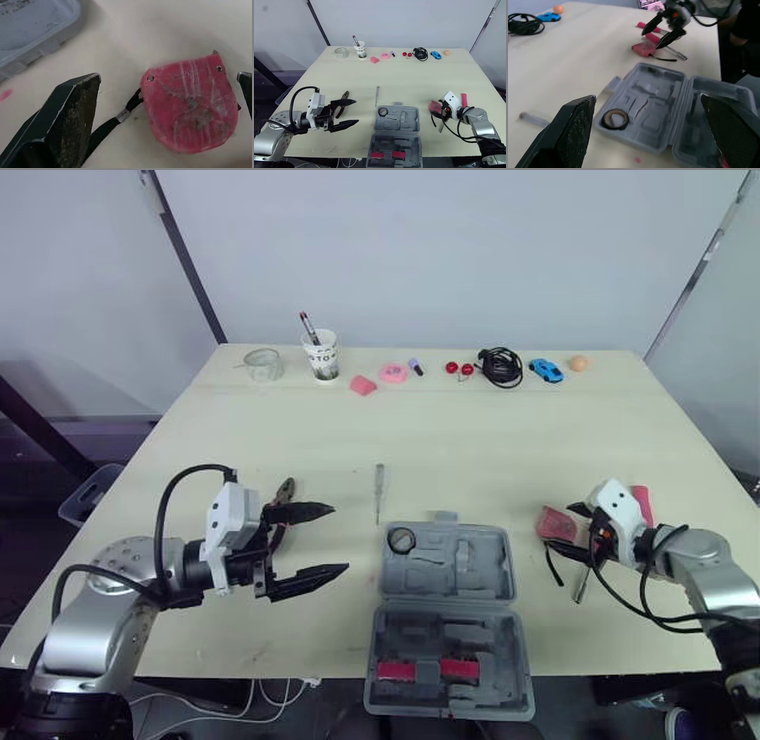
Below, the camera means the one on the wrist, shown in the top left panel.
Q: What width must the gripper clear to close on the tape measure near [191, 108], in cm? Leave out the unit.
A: 5.3
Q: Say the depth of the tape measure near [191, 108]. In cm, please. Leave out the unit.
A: 11.8
